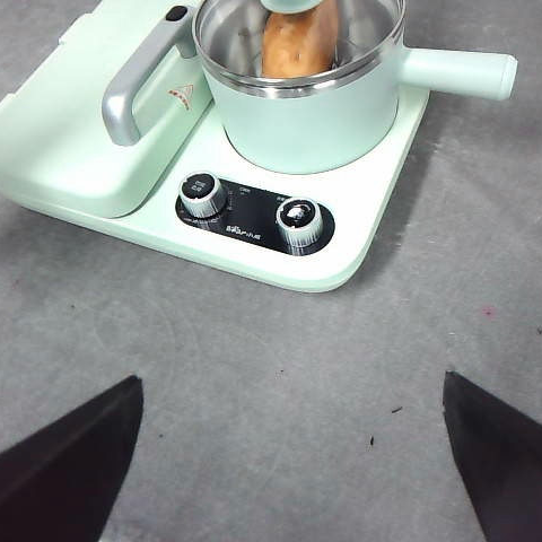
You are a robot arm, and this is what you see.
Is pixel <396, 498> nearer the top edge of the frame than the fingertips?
no
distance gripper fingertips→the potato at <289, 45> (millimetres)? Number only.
323
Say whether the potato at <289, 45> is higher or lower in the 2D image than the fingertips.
higher
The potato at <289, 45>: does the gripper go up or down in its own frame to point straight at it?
up
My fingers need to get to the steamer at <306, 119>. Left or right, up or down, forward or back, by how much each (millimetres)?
right: 10, up: 41, forward: 274
